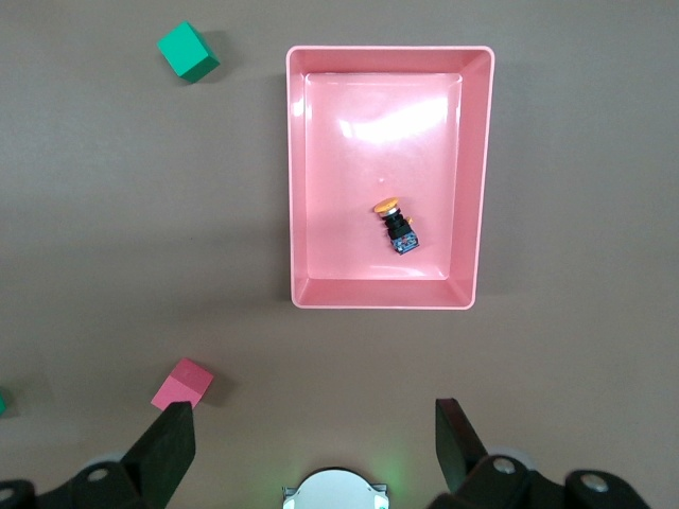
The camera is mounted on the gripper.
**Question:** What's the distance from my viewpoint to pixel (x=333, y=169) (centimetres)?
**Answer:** 59.5 centimetres.

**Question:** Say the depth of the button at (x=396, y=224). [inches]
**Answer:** 23.1 inches.

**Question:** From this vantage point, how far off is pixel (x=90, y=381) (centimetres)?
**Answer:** 69.2 centimetres.

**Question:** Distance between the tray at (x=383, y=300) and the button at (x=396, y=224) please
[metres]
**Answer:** 0.112 metres.

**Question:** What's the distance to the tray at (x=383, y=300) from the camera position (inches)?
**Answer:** 22.0 inches.

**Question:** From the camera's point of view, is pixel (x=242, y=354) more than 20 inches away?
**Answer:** Yes.

